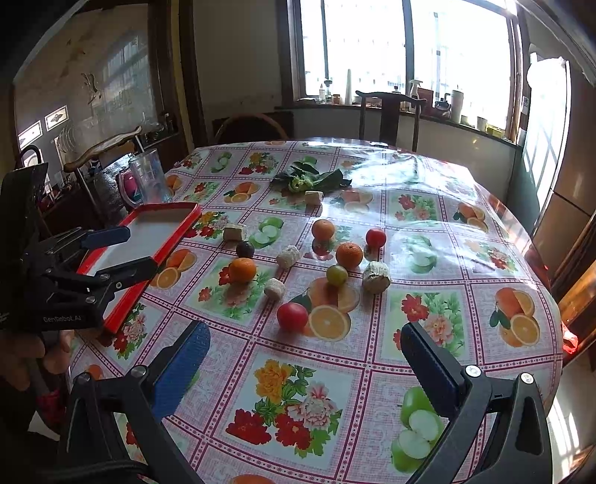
Which way the red tomato seen at (x=292, y=315) moves to reach the tray seen at (x=158, y=226), left or right in the image: left.
The side of the image the red round fruit seen at (x=375, y=236) must move toward to reach the tray seen at (x=158, y=226) is the left.
the red tomato seen at (x=292, y=315) is the destination; in depth from the camera, the tray seen at (x=158, y=226) goes closer
